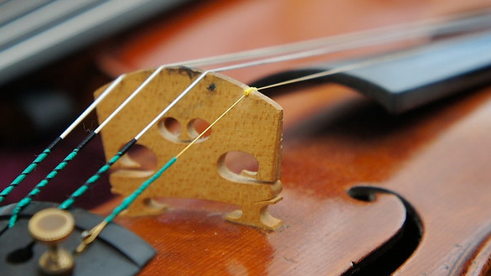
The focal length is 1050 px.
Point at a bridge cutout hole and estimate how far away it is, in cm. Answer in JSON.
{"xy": [238, 164], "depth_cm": 23.2}
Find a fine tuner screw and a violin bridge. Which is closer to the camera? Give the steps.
Fine tuner screw: pixel (52, 236), depth ≈ 17.2 cm
Violin bridge: pixel (210, 158), depth ≈ 20.3 cm
Comparison: 17.2 < 20.3
Closer: fine tuner screw
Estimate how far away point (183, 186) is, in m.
0.208
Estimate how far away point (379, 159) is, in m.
0.238
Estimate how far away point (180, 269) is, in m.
0.193
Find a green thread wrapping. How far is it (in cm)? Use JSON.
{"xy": [12, 186], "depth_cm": 19.2}
